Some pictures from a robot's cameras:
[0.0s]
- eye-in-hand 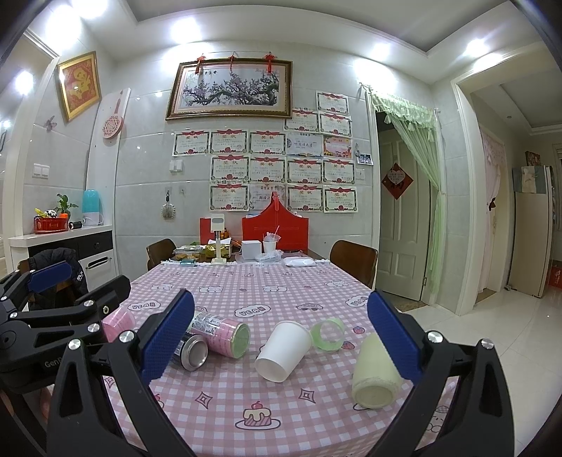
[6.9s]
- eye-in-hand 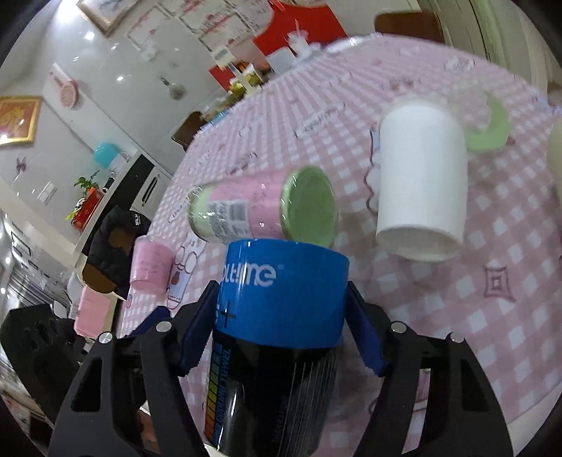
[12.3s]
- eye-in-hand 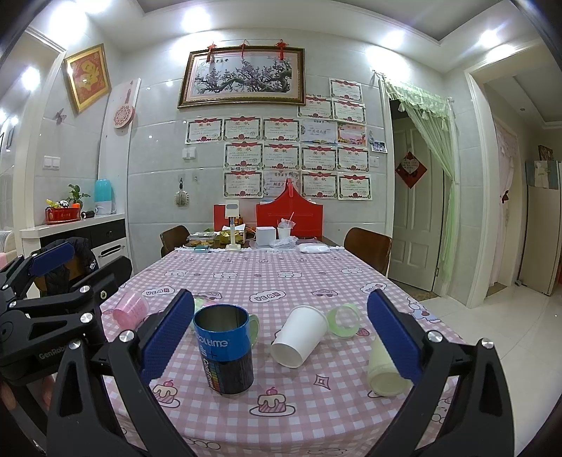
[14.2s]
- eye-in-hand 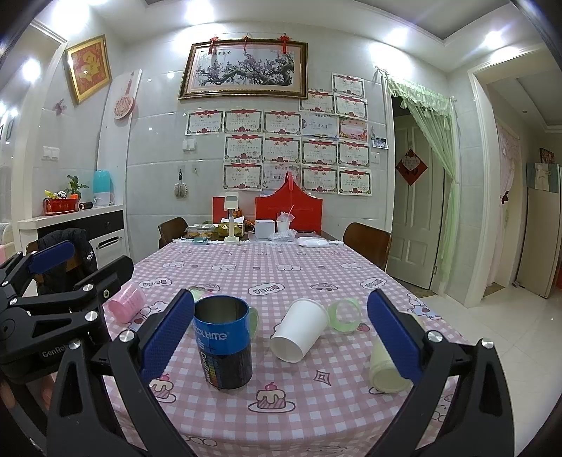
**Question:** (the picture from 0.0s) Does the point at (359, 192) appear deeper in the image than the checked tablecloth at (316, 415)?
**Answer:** yes

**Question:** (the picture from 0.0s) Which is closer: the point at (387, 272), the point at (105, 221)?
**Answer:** point at (105, 221)

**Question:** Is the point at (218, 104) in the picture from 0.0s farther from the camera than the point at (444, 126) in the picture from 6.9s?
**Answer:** yes

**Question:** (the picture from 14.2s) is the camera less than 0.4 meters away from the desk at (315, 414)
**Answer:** yes

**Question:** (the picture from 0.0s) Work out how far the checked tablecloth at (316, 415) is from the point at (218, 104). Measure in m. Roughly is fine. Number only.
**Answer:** 1.7

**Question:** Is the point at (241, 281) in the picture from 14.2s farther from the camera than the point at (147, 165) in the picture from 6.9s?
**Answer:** no

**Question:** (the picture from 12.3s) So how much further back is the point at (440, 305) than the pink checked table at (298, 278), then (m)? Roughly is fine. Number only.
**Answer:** 1.0

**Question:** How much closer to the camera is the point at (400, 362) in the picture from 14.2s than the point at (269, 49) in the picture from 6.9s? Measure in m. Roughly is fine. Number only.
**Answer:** 0.7

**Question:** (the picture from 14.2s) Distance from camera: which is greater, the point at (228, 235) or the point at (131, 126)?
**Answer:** point at (131, 126)

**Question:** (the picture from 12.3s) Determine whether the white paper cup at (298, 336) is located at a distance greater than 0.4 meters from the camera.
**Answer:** no

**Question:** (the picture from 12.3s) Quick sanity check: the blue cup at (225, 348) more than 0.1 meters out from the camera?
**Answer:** yes

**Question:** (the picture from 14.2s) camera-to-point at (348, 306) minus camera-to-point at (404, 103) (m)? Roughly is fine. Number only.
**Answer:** -0.9

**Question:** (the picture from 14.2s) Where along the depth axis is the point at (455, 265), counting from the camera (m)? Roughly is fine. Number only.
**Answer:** 1.7

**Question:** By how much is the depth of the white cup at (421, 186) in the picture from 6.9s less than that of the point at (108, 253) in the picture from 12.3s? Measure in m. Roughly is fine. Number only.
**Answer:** 1.1

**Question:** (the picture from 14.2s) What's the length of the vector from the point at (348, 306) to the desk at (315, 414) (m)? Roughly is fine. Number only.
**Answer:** 0.3

